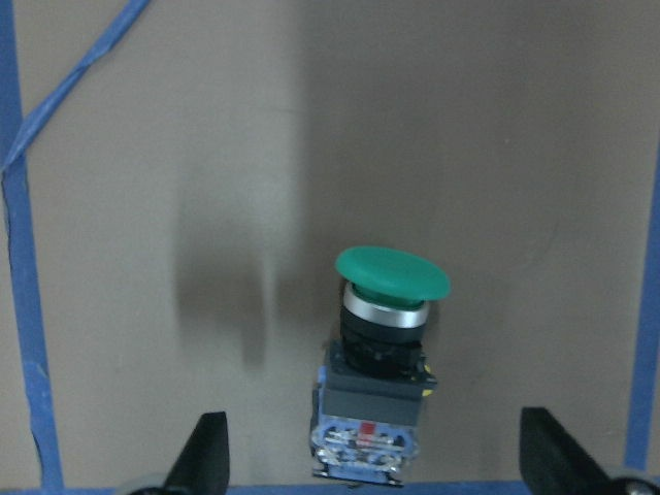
Operator: What depth would a depth sensor at the camera report for the green button at (384, 356)?
Robot: ~16.2 cm.
Operator: The spot at (177, 159) — depth?
Robot: ~16.1 cm.
Operator: What's the distance from my viewpoint to the spot at (492, 472)?
Robot: ~18.4 cm.
Operator: How much further from the camera does the spot at (376, 45) appear to be than the spot at (199, 438)?
Robot: ~2.7 cm.
Operator: Tell me how far into the scene the spot at (357, 461) sits, measured from the camera.
Robot: ~16.8 cm.
